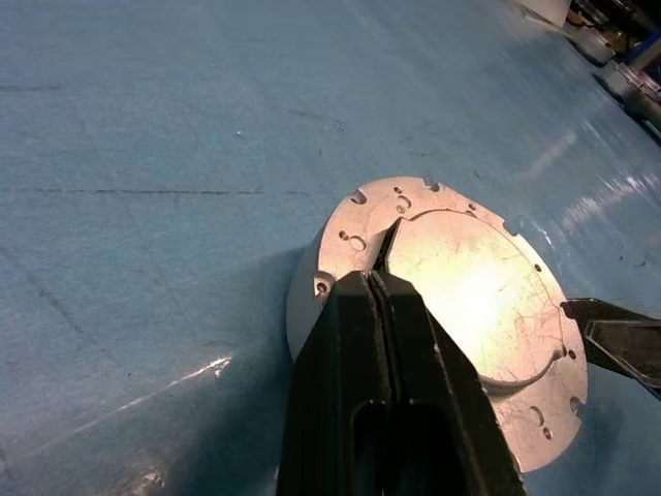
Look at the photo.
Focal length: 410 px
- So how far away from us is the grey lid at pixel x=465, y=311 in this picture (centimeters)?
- 11.2 cm.
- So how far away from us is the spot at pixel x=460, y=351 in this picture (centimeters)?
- 7.1 cm.
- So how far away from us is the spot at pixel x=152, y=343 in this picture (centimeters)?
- 10.8 cm.
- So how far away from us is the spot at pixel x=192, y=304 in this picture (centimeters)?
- 12.0 cm.
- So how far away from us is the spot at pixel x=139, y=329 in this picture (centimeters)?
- 10.9 cm.
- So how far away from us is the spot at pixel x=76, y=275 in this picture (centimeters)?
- 10.8 cm.
